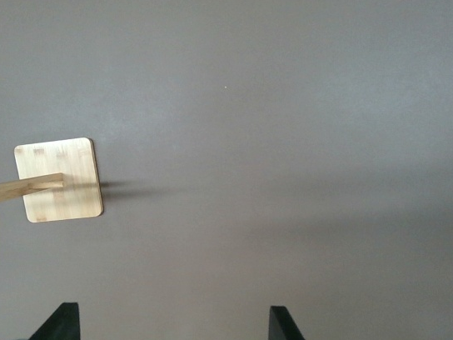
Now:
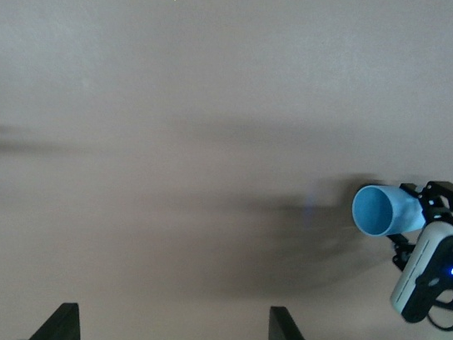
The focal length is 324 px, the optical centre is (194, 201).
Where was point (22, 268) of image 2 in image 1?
[139, 278]
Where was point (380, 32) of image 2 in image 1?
[375, 78]
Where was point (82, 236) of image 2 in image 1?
[178, 251]
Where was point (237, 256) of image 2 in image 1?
[295, 259]
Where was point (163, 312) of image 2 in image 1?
[242, 310]
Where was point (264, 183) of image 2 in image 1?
[307, 199]
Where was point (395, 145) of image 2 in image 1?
[412, 156]
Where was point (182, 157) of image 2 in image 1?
[242, 187]
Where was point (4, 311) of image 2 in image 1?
[127, 312]
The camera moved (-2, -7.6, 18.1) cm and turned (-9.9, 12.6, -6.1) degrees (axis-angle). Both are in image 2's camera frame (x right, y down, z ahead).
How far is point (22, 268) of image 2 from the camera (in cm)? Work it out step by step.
Same point in image 1: (139, 278)
Lens distortion: small
Without the rotation = (139, 278) rotated by (9.9, -12.6, 6.1) degrees = (59, 213)
Disparity in y = 213 - 268 = -55 px
Pixels from centre = 213 - 201 = 12 px
Depth = (focal length * move down - pixels from centre * move ahead) / disparity = (324 * (-7.6) - 12 * 18.1) / (-55) = (-2462.4 - 217.2) / (-55) = -2679.6 / (-55) = 48.7 cm
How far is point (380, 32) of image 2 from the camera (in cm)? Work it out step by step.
Same point in image 1: (375, 78)
Lens distortion: small
Without the rotation = (375, 78) rotated by (9.9, -12.6, 6.1) degrees = (314, 41)
Disparity in x = 314 - 380 = -66 px
Pixels from centre = 314 - 194 = 120 px
Depth = (focal length * move right - pixels from centre * move ahead) / disparity = (324 * (-2) - 120 * 18.1) / (-66) = (-648 - 2172) / (-66) = -2820 / (-66) = 42.7 cm
